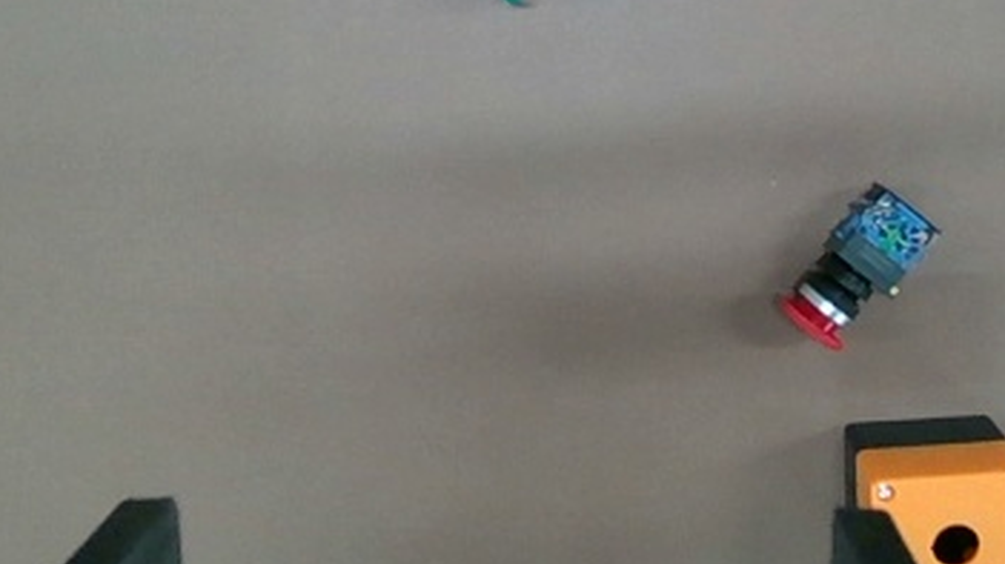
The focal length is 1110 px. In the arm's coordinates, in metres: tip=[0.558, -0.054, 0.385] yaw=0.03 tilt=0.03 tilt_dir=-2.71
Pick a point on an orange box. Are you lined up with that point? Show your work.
Orange box: at (949, 511)
Spot straight below the gripper: (582, 148)
Offset right in the picture ≈ 0.167 m
Offset up in the picture ≈ -0.161 m
Picture right, in the arm's axes = (cos(yaw), sin(yaw)) = (cos(0.03), sin(0.03)) = (1.000, 0.030)
Picture up, in the arm's axes = (-sin(yaw), cos(yaw)) = (-0.030, 1.000)
Move = offset right × picture right + offset up × picture up = 0.167 × (1.000, 0.030) + (-0.161) × (-0.030, 1.000) = (0.172, -0.156) m
New position = tip + move = (0.558, -0.054) + (0.172, -0.156) = (0.730, -0.210) m
Distance to move = √(0.172² + (-0.156)²) = 0.232 m
Lined up (within 0.02 m)? 0.232 ≥ 0.02, so no
